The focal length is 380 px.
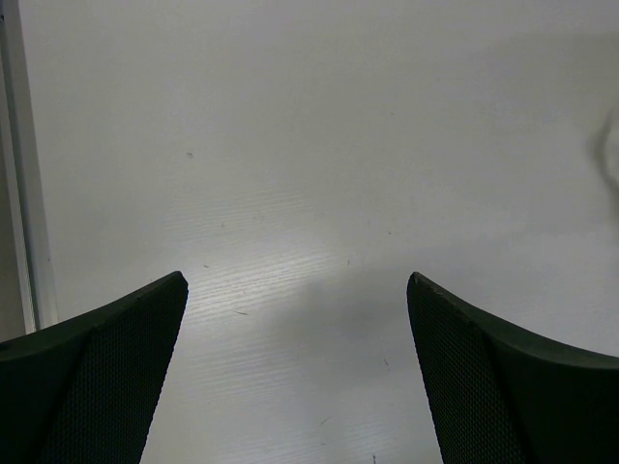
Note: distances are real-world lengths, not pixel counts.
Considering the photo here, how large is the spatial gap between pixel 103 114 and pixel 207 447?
34.6 centimetres

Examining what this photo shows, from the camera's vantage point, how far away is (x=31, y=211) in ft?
1.259

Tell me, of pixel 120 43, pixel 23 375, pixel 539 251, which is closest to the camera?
pixel 23 375

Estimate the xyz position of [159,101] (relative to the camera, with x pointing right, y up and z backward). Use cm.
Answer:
(-15.7, 14.1, -39.5)

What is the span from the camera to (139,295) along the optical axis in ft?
0.378

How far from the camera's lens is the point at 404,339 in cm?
36.2

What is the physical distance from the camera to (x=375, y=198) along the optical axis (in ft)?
1.252

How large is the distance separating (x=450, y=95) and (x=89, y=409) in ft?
1.366

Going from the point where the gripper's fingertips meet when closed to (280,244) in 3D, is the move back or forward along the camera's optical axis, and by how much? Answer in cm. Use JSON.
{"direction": "forward", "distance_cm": 22.5}

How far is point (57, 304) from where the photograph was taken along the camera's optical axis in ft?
1.194

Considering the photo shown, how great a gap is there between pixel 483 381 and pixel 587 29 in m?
0.497

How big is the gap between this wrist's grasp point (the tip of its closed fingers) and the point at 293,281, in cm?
22.2

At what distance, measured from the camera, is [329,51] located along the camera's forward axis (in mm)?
405

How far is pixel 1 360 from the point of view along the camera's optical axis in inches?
2.63

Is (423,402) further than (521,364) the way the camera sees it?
Yes

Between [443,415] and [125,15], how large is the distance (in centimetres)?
48.3

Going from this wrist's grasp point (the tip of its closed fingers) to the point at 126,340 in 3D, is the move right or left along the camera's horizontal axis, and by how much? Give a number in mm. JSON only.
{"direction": "left", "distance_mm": 43}

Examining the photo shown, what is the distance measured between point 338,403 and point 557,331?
223 mm

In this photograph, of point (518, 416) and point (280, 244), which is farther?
point (280, 244)

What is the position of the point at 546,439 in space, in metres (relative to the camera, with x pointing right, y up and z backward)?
(0.040, -0.034, -0.063)

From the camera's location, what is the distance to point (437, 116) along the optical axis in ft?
1.297

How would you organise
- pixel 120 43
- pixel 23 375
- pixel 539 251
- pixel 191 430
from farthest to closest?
pixel 120 43 → pixel 539 251 → pixel 191 430 → pixel 23 375

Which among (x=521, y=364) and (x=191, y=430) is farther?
(x=191, y=430)

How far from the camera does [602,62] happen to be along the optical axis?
407 mm

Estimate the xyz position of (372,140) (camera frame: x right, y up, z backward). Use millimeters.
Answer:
(65, 98, -391)

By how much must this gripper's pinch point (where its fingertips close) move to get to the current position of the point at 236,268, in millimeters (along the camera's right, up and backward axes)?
(-65, -15, -221)

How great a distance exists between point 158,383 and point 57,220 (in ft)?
1.082
